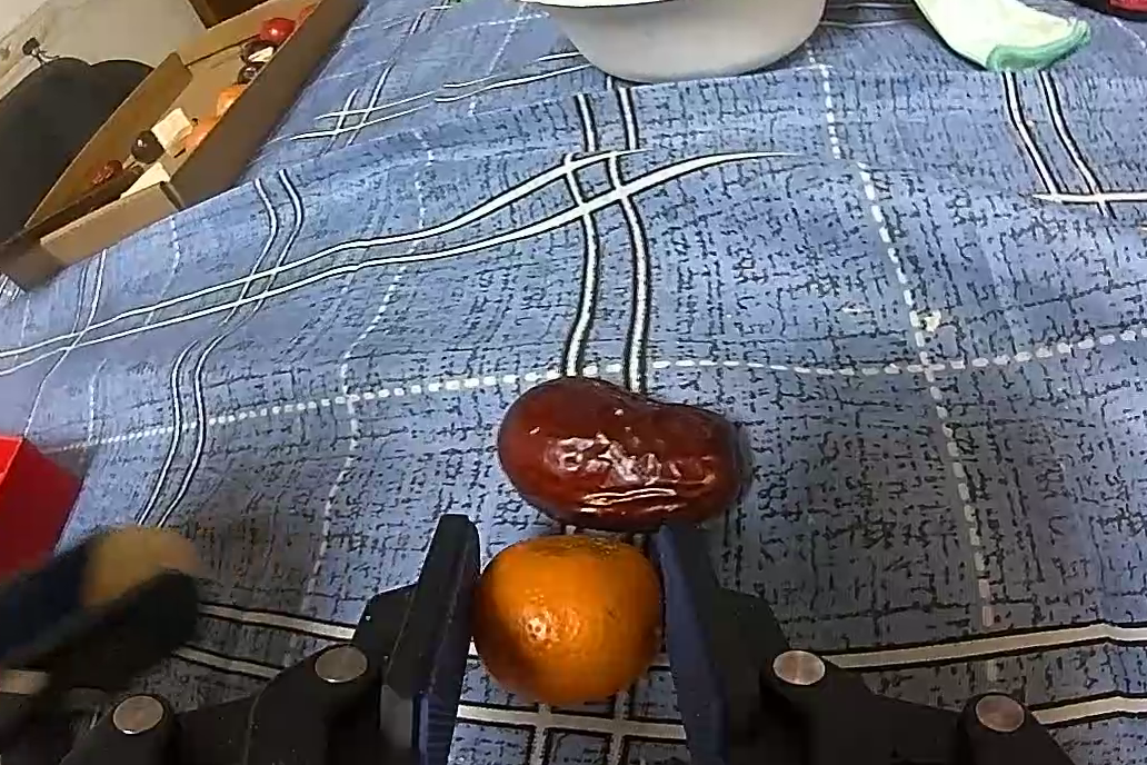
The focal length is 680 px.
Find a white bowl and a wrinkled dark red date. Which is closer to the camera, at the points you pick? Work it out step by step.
White bowl: at (681, 26), depth ≈ 22.1 cm
Wrinkled dark red date: at (621, 453), depth ≈ 13.2 cm
Depths: 13.2 < 22.1
Answer: wrinkled dark red date
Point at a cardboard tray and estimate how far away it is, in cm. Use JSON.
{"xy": [202, 137], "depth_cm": 34.2}
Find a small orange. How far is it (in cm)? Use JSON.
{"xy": [567, 618], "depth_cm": 10.1}
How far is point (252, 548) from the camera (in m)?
0.175
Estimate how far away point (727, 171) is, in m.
0.179
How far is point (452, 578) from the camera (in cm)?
10.1
